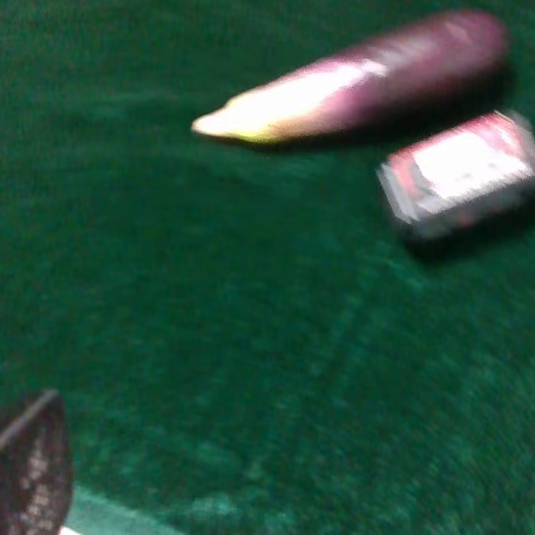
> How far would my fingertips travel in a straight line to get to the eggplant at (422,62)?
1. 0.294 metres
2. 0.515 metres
1
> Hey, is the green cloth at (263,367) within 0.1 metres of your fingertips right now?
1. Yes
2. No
2
